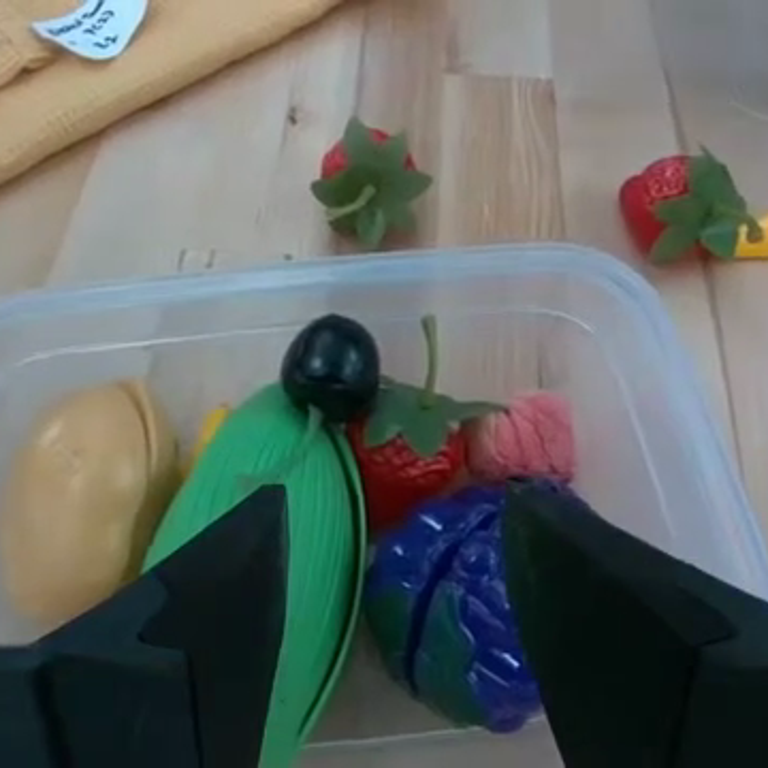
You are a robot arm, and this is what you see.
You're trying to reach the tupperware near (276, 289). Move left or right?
Left

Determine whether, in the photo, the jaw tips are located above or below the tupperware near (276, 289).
Below

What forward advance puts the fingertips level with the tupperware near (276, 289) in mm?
67 millimeters

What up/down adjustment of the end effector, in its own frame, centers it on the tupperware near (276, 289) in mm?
22 millimeters up

